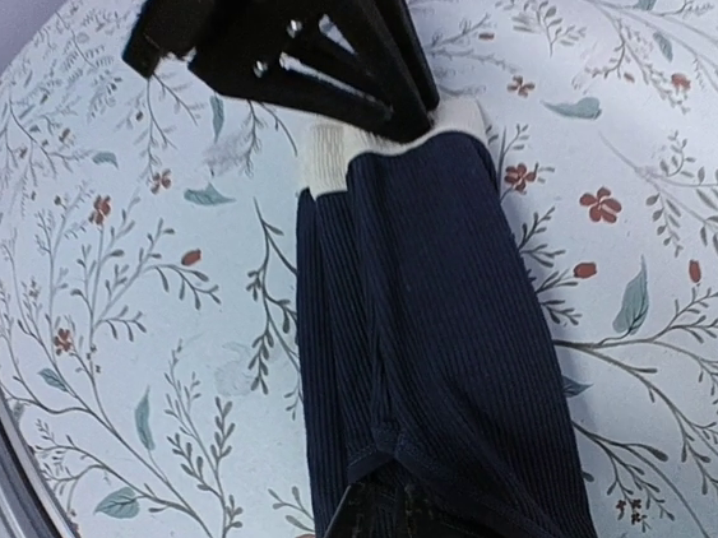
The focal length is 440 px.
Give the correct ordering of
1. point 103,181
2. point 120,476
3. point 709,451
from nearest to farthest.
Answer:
point 709,451
point 120,476
point 103,181

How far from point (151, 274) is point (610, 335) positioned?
0.663 feet

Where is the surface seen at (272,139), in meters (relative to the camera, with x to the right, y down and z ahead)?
(-0.042, -0.063, 0.202)

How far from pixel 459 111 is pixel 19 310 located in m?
0.275

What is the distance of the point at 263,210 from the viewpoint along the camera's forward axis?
0.624ft

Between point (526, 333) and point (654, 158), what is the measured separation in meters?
0.107

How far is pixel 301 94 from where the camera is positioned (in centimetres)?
14.6

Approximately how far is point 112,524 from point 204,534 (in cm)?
5.6

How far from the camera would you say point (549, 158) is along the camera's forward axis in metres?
0.166

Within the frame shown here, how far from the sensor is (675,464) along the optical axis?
0.118m

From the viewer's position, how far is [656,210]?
148 millimetres

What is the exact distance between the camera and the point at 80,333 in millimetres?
197

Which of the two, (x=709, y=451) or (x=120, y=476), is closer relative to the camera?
(x=709, y=451)

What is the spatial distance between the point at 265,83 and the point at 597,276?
0.458ft

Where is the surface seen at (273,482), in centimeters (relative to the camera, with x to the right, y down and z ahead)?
(-3.4, 8.2, 15.2)

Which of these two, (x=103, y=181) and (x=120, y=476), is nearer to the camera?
(x=120, y=476)

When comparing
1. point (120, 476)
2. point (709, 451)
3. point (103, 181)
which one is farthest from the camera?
point (103, 181)

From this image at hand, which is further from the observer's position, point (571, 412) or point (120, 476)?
point (120, 476)

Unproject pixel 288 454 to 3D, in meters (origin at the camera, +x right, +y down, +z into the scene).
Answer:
(-0.027, 0.070, 0.154)

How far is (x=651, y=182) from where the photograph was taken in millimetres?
152

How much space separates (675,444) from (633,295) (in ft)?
0.195

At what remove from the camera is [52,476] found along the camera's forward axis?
6.93 inches

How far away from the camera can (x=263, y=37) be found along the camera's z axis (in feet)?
0.405
